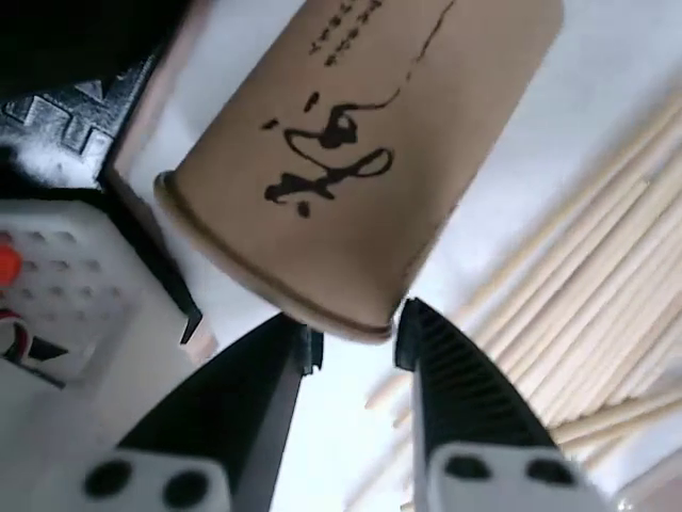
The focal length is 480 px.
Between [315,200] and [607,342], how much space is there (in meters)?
0.176

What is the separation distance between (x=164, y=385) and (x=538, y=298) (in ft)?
0.500

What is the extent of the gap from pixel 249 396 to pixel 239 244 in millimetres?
32

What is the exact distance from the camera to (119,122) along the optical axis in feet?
0.496

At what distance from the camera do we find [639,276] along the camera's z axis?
0.680ft

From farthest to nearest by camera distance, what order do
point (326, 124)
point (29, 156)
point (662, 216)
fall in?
point (662, 216)
point (29, 156)
point (326, 124)

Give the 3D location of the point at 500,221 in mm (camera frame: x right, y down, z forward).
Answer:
(64, -11, 187)

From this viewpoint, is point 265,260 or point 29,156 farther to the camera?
point 29,156

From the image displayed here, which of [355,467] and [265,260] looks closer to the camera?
[265,260]

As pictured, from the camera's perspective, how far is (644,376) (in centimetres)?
23.1

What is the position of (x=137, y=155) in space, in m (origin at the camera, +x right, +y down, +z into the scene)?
(-0.063, -0.031, 0.156)

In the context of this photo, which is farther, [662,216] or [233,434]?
[662,216]

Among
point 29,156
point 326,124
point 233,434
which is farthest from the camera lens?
point 29,156

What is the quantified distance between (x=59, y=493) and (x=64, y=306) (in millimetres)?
114

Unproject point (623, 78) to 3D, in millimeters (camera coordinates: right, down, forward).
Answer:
(103, -62, 174)

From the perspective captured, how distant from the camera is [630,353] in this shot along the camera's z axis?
0.224 metres

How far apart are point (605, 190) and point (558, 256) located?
3.0 cm

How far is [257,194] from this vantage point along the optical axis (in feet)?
0.350

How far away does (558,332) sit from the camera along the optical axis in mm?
211

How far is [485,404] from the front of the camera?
9.5cm

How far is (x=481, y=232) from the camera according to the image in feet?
0.615

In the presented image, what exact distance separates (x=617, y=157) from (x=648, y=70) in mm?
32

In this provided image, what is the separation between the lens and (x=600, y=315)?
0.211 m
